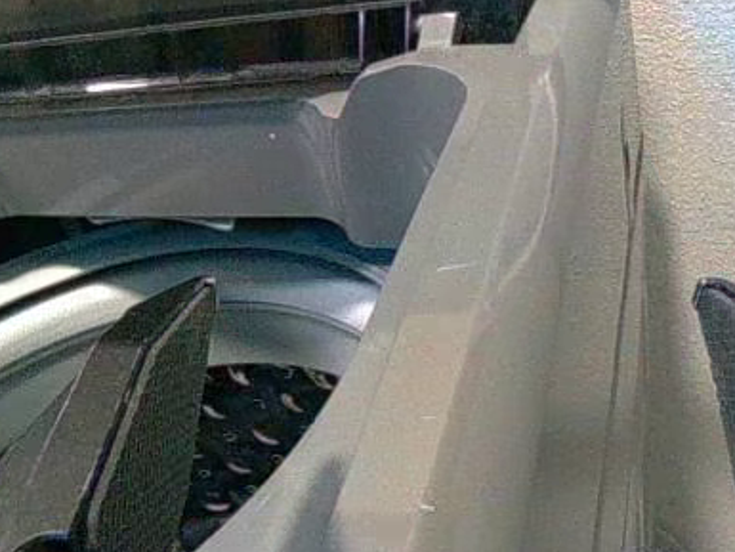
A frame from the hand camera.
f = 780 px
Depth of the spot at (x=25, y=63) from the viewer? Reply in plain English.
Answer:
Around 409 mm.
Distance between the spot at (x=186, y=25) and the spot at (x=203, y=190) please
Reply in plain English.
Answer:
approx 82 mm
Depth of the spot at (x=186, y=25) from the viewer? Reply in plain English.
Answer:
It's about 350 mm away.
